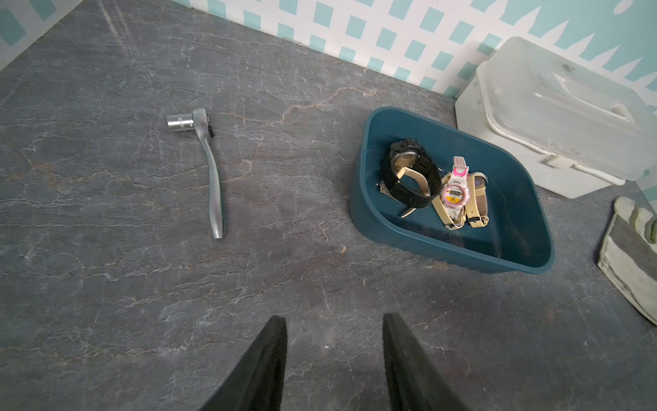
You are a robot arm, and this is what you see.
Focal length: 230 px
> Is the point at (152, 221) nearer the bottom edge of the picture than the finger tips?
no
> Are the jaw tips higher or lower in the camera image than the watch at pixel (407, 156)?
lower
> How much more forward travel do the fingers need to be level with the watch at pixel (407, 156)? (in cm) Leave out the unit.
23.0
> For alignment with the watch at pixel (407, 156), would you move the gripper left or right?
right
